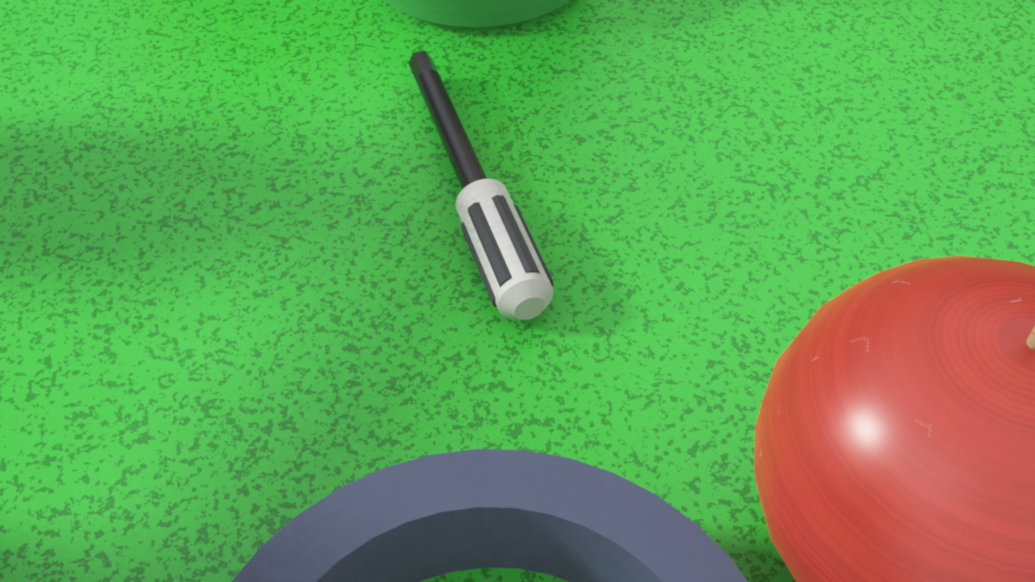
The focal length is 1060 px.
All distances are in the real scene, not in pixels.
Operator: how far away is the point at (58,253) from the point at (97,247)
Robot: Around 10 millimeters.
Operator: i need the depth for the screwdriver at (486,211)
Robot: Looks like 254 millimeters.
Operator: From the point at (346,227), how far is the screwdriver at (486,211)?
Robot: Straight line: 40 millimeters.
Operator: Would you say the point at (1005,464) or the point at (367,476) is farther from the camera?
Robot: The point at (367,476) is the farther one.
Operator: What's the range from the camera to the point at (346,227)?
Robot: I'd estimate 271 millimeters.
